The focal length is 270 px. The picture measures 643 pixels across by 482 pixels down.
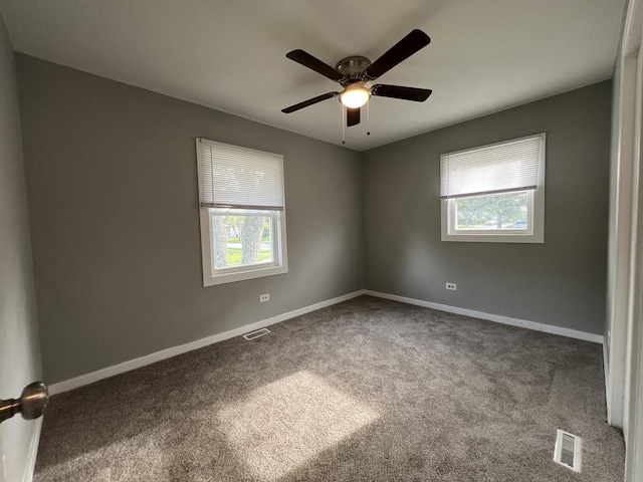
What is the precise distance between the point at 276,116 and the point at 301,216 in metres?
1.31

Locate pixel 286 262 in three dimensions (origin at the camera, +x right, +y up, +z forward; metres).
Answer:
(-0.47, -0.29, 3.64)

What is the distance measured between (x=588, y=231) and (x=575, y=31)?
1.84 meters

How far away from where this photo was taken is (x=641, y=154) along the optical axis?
2.12ft

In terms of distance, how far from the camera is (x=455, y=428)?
1.67m

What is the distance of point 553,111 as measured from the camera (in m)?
2.86

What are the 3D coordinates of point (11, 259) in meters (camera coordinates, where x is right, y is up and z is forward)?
(-1.65, -0.10, 1.44)

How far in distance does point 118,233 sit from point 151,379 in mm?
1282

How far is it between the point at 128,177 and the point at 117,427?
1.94m

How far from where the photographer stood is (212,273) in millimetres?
2955

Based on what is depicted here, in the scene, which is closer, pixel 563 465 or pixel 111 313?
pixel 563 465

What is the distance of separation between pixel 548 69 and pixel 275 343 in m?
3.63

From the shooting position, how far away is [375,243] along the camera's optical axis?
4602mm

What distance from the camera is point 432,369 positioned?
92.3 inches

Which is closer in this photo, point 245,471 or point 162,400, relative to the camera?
point 245,471

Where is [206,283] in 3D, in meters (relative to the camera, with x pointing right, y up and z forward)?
(-1.23, -0.46, 2.90)

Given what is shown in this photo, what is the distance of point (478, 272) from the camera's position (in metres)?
3.47

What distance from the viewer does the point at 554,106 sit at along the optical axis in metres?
2.85

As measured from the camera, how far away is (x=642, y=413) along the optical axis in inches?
21.1

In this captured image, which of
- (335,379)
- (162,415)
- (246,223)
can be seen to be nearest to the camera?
(162,415)

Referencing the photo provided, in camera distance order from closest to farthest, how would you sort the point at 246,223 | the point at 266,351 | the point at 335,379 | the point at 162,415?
1. the point at 162,415
2. the point at 335,379
3. the point at 266,351
4. the point at 246,223

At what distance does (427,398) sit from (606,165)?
9.14 ft
